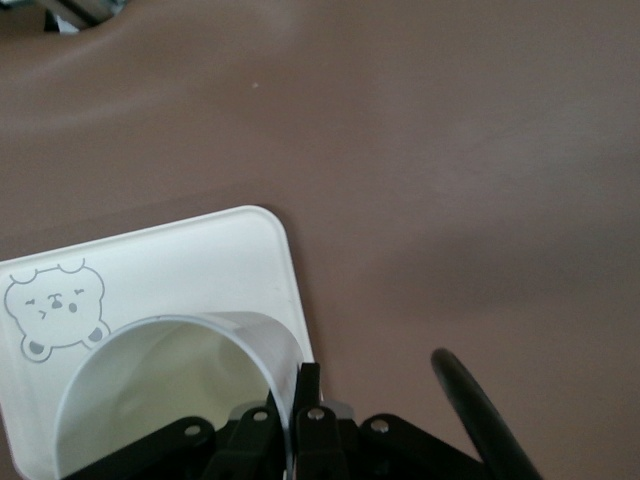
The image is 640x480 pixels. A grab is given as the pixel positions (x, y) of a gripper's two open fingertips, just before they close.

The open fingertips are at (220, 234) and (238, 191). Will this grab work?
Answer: Yes

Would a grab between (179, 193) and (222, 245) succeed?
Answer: Yes

